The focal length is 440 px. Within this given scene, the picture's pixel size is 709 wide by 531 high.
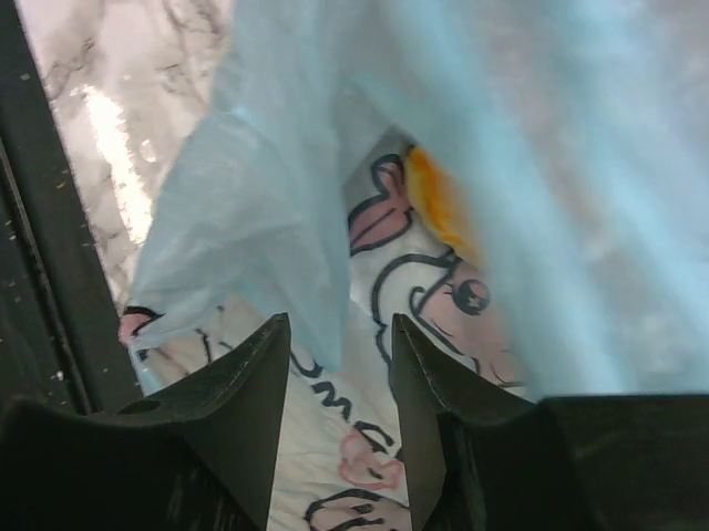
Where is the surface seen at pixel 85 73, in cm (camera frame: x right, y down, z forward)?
(-15.5, -11.1, 24.6)

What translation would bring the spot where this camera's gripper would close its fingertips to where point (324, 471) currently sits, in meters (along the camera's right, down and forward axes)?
(-0.015, 0.106, 0.117)

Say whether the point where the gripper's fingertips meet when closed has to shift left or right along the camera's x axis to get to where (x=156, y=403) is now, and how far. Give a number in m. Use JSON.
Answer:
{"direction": "left", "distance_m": 0.030}

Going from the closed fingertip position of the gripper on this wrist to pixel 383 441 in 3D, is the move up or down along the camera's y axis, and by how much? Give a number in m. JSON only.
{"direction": "down", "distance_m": 0.090}

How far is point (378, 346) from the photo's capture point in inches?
10.76

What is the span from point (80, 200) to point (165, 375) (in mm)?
112

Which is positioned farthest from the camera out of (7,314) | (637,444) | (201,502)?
(7,314)

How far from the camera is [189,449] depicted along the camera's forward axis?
0.061 m

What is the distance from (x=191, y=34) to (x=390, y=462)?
0.288m

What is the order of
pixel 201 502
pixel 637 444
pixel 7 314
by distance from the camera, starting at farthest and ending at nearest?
1. pixel 7 314
2. pixel 201 502
3. pixel 637 444

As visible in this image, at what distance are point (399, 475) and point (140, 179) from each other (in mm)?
238

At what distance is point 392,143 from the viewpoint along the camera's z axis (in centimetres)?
27.1

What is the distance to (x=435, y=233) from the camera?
252 millimetres

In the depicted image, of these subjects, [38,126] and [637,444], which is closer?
[637,444]

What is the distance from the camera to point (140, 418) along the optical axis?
0.065 metres

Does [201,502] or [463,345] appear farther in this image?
[463,345]

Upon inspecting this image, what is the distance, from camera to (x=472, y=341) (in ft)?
0.933

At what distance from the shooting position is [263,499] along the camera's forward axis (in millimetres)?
106

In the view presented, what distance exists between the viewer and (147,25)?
25.2 centimetres

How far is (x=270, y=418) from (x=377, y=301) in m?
0.165

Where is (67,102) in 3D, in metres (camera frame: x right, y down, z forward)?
(-0.165, -0.094, 0.244)

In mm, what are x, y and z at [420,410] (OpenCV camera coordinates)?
(12, 28, 84)

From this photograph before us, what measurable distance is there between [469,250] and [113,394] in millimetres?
223

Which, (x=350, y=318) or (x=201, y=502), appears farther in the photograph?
(x=350, y=318)

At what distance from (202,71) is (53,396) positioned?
20.5 cm

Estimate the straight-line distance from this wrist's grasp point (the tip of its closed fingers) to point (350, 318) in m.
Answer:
0.122

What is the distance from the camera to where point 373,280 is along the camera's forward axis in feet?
0.897
